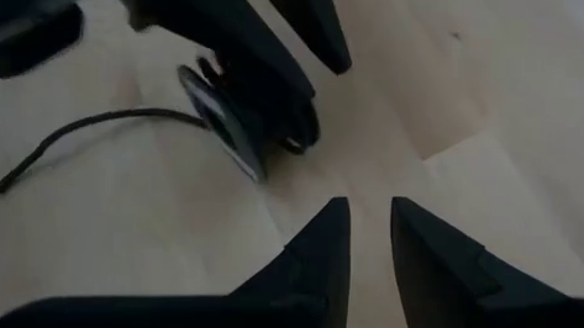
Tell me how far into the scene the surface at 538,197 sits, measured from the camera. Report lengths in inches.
The depth is 7.9 in.
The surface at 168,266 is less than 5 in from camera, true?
Nope.
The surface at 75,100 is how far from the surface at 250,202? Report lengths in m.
Best guess: 0.134 m.
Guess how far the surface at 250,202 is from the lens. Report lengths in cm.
Around 22.7 cm.
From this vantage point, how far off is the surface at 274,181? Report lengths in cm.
Around 22.7 cm.
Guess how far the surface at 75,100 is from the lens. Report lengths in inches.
I'd estimate 10.4 in.
